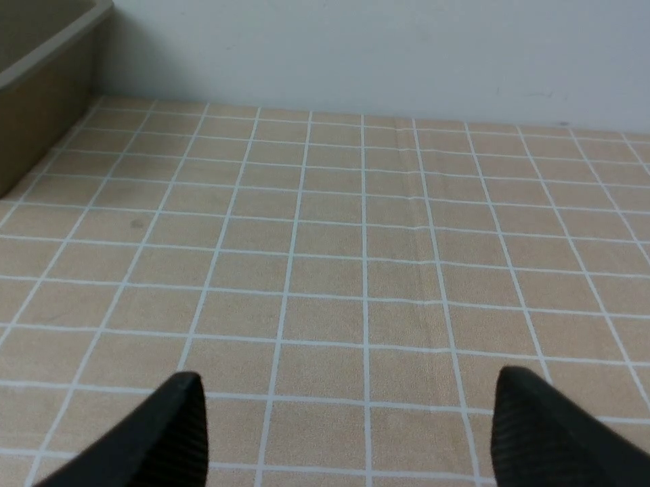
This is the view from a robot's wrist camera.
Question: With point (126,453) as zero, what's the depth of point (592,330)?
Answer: ~26.8 centimeters

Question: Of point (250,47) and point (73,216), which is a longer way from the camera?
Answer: point (250,47)

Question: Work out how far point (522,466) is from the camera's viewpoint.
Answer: ~10.3 centimeters

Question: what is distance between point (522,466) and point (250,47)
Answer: ~50.5 centimeters

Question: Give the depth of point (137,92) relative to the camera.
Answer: ~58.1 centimeters

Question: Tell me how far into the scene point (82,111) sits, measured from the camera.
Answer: ~53.6 centimeters

